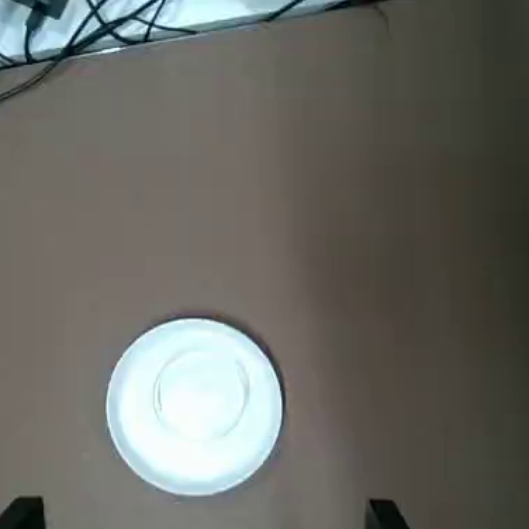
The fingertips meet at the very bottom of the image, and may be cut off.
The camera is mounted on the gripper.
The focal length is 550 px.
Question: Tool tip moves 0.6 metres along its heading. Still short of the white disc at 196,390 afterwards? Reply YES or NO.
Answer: NO

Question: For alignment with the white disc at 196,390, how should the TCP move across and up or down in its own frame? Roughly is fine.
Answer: 0.04 metres left and 0.07 metres down

